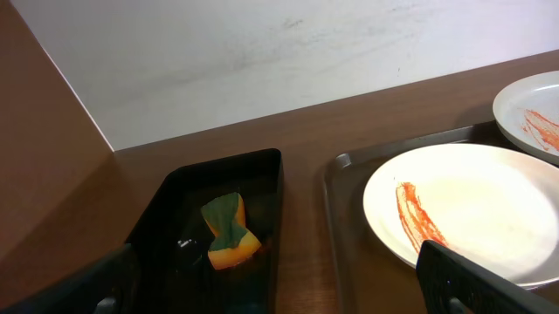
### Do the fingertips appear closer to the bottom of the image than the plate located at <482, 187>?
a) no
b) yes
b)

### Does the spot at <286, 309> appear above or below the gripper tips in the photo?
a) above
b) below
b)

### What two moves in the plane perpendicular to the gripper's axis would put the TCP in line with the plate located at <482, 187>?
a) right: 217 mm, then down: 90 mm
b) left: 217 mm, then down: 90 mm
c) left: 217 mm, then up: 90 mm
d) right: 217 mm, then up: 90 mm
a)

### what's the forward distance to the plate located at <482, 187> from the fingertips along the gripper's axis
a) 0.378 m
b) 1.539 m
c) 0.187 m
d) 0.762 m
c)

